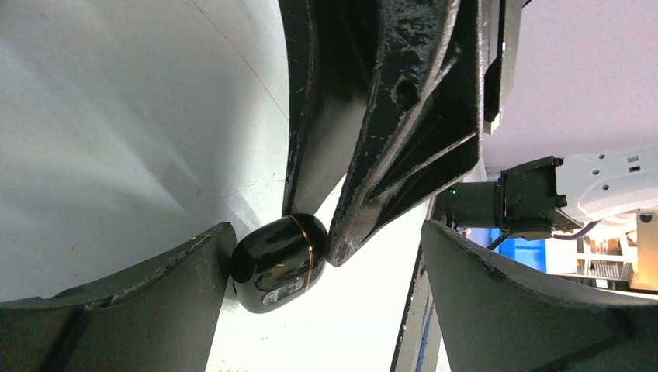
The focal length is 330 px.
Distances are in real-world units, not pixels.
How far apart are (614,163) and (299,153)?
34.5 centimetres

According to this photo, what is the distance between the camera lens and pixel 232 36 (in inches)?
6.46

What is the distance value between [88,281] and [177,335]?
0.132 ft

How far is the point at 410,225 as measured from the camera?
0.360 m

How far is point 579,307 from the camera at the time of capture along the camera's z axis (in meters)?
0.055

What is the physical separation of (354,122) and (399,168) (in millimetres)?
33

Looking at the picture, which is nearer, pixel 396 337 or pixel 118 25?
pixel 118 25

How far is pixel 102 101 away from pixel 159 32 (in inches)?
1.50

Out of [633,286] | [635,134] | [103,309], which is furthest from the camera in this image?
[633,286]

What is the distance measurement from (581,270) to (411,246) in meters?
4.464

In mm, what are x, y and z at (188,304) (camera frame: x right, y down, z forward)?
(-44, 36, 102)

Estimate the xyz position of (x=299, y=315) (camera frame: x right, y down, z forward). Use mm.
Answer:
(-19, 77, 198)

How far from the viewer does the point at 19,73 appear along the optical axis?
0.097 m

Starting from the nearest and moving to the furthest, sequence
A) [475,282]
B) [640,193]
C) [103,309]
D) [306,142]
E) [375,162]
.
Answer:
1. [103,309]
2. [475,282]
3. [375,162]
4. [306,142]
5. [640,193]

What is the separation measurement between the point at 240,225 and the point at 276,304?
0.044m

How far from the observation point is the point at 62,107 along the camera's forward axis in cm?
10.5

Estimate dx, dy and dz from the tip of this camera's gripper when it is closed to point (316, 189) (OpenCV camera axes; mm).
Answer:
(-5, -18, 5)

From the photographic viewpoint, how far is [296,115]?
0.136m

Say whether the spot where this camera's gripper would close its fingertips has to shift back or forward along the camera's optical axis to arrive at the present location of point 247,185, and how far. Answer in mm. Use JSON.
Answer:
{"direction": "forward", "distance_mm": 19}

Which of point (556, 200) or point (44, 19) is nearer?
point (44, 19)

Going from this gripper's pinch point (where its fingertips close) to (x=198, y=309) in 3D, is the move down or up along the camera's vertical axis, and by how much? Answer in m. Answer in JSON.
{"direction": "down", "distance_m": 0.021}

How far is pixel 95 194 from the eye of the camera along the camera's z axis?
0.366 ft

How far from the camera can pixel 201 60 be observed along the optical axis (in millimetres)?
149

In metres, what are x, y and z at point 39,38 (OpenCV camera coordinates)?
(-0.089, -0.045, 0.101)

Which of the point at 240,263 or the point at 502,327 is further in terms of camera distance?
the point at 240,263

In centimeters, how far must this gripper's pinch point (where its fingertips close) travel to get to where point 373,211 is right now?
2.3

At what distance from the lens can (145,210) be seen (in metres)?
0.125
